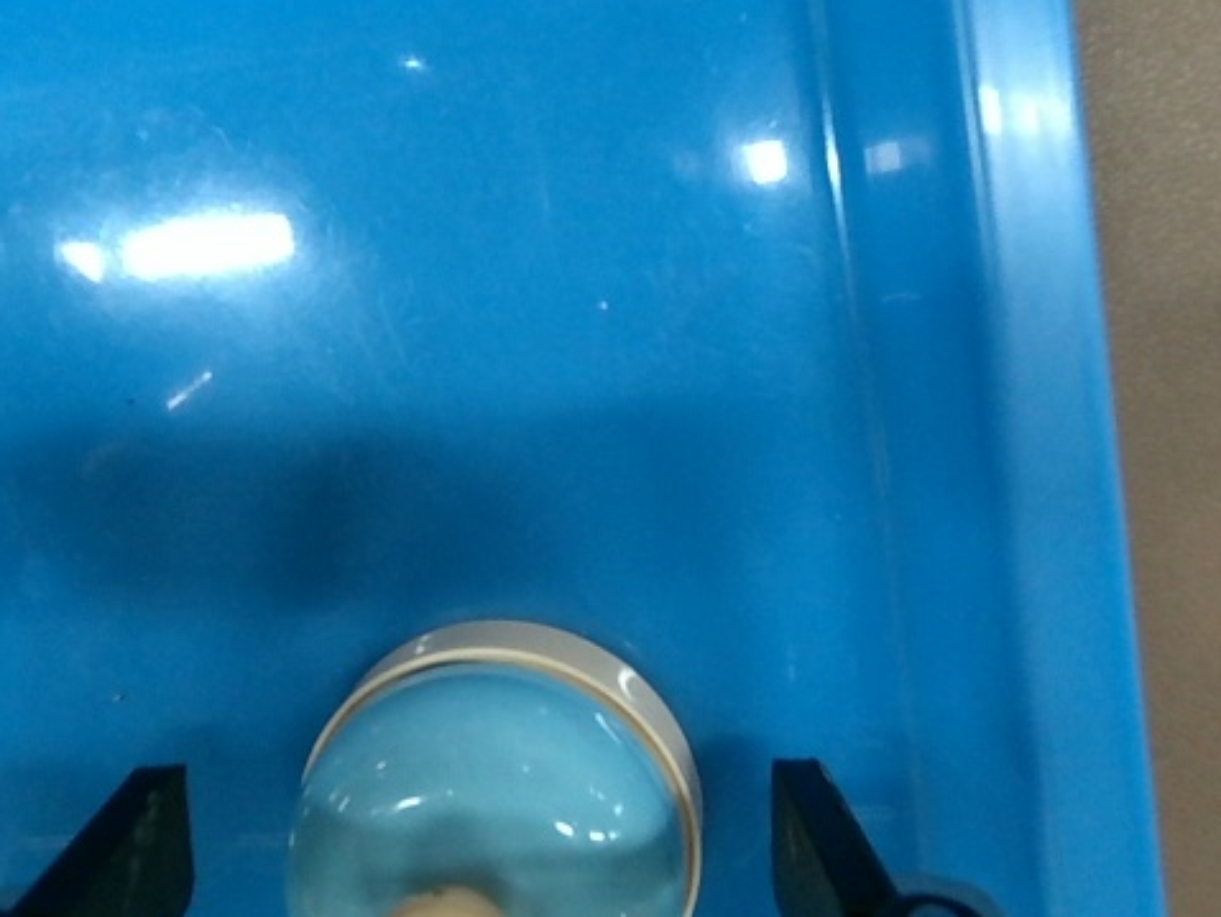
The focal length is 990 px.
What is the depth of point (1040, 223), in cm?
11.8
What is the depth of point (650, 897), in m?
0.138
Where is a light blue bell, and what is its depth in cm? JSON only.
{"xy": [496, 836], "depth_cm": 13.4}
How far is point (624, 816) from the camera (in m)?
0.137
